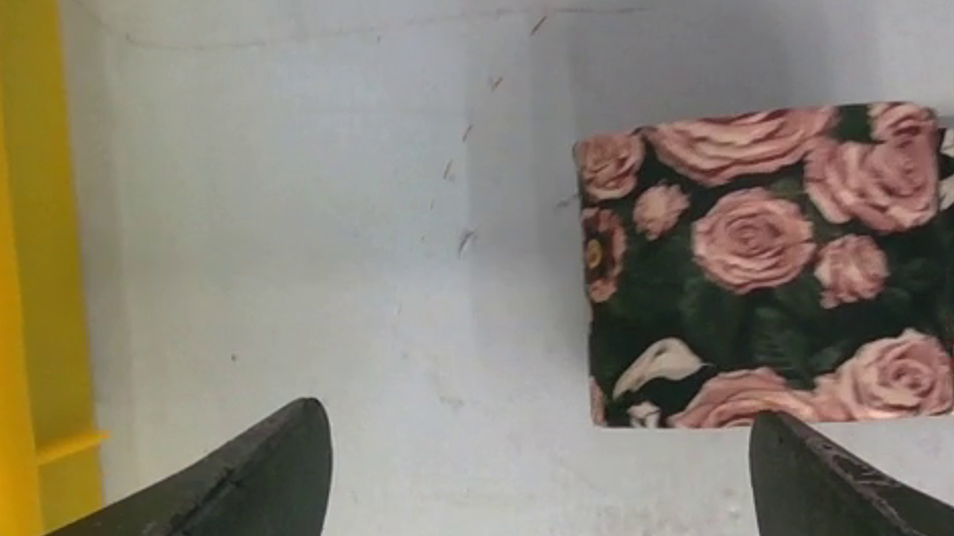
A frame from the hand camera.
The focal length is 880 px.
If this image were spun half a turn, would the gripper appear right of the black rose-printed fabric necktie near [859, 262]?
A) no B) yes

B

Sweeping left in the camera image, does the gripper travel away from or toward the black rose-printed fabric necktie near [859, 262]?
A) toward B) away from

B

